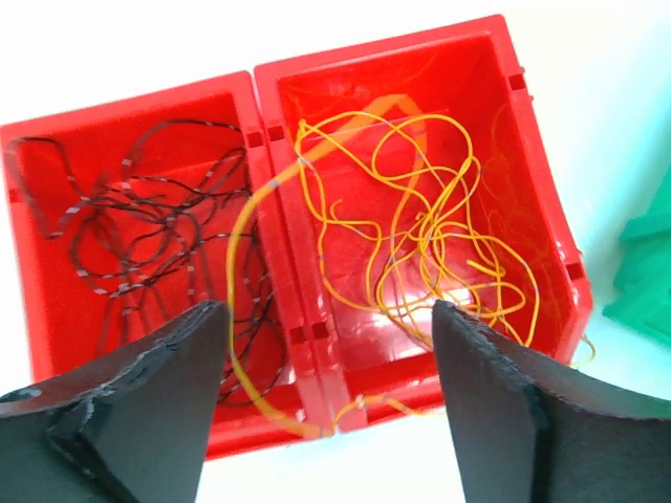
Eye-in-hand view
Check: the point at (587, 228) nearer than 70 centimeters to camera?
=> yep
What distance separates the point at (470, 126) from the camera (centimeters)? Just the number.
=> 24.2
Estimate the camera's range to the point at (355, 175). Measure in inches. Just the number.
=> 10.7
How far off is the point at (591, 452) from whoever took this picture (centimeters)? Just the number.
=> 5.8
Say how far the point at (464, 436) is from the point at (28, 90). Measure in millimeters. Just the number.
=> 329
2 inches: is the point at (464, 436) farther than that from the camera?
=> yep
